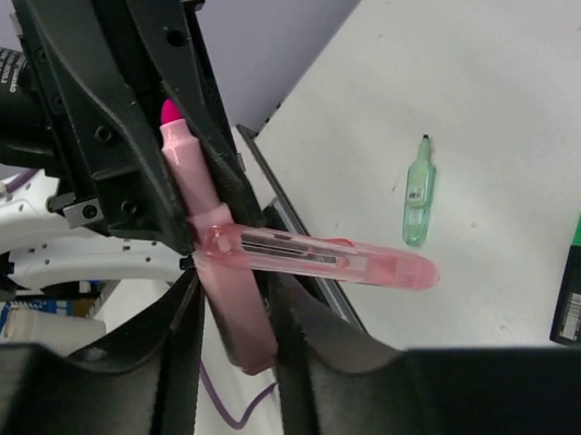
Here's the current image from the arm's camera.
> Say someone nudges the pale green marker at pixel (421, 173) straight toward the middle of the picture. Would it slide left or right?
left
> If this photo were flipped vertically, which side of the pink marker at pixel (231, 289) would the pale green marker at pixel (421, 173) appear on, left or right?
right
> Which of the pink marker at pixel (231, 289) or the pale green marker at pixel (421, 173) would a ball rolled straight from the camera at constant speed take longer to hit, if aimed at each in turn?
the pale green marker
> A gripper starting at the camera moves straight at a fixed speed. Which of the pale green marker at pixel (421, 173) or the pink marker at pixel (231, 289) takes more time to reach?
the pale green marker
